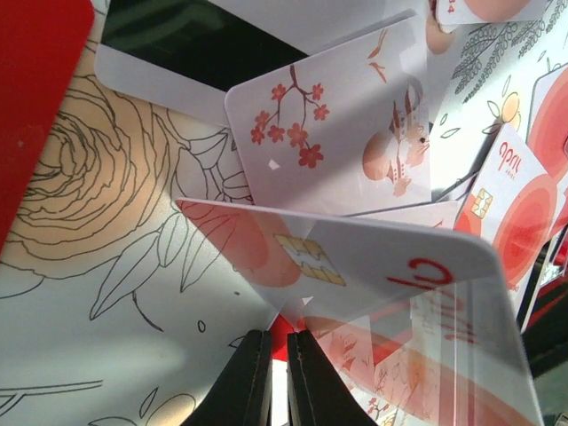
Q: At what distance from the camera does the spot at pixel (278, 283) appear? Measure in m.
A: 0.080 m
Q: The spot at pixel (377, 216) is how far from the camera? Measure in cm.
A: 10.5 cm
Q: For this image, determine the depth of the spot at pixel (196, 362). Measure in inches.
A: 3.4 in
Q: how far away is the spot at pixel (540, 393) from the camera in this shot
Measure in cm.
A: 6.2 cm
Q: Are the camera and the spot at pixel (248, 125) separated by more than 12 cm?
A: No
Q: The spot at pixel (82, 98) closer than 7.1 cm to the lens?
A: Yes
